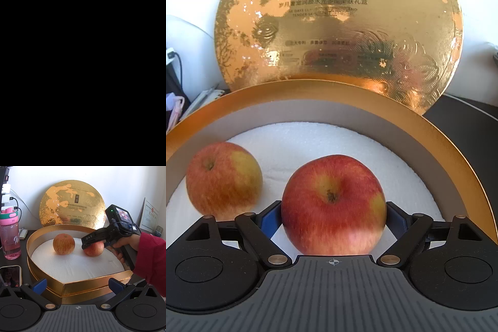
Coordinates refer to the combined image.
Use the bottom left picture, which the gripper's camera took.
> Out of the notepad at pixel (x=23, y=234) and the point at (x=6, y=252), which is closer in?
the point at (x=6, y=252)
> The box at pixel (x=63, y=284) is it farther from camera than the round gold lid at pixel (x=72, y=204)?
nope
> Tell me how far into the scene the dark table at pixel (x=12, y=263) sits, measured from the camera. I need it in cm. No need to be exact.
25 centimeters
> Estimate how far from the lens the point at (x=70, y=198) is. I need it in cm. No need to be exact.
43 centimeters
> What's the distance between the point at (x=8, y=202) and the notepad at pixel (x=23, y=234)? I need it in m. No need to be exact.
0.19 meters
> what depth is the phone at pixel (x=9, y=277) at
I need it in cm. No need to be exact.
19 centimeters
